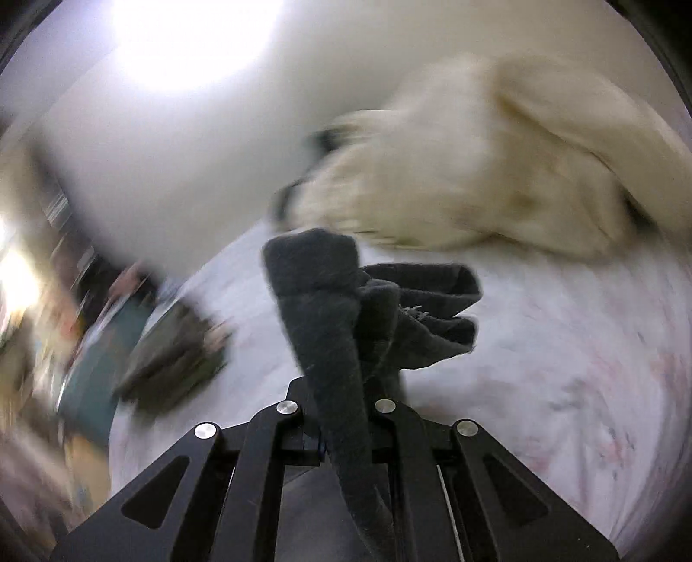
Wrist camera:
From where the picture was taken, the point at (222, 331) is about 61 cm away.
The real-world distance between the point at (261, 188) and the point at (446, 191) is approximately 145 cm.
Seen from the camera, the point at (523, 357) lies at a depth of 23 cm.
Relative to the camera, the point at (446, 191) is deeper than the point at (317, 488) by 14 cm.
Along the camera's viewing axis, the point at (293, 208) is 95 cm out.
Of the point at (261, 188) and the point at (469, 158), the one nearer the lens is the point at (469, 158).
